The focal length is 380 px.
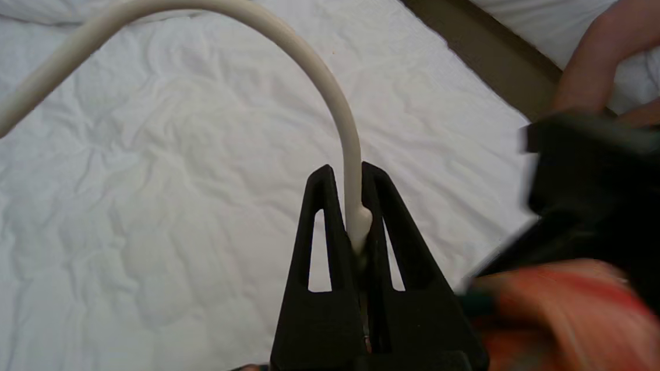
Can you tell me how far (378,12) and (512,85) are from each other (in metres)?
0.93

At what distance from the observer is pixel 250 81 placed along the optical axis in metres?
0.68

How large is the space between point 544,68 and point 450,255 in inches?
47.93

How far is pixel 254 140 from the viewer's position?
23.59 inches

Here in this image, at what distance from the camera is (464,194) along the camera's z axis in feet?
1.88

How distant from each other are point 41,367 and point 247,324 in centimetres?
22.6

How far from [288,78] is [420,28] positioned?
34.8 cm

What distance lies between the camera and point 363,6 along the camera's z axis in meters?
0.86

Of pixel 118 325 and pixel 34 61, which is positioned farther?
pixel 34 61

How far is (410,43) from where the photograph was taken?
2.605 feet

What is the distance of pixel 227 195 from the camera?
0.54m

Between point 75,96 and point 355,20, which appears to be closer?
point 75,96

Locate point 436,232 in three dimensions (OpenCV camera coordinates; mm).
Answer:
(148, 66, 530)

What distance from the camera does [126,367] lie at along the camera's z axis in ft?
1.31

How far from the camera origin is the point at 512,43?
1.49 meters

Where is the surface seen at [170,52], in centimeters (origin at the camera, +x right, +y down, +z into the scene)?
(-30.7, -25.5, 71.3)

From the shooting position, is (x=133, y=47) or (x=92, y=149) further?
(x=133, y=47)
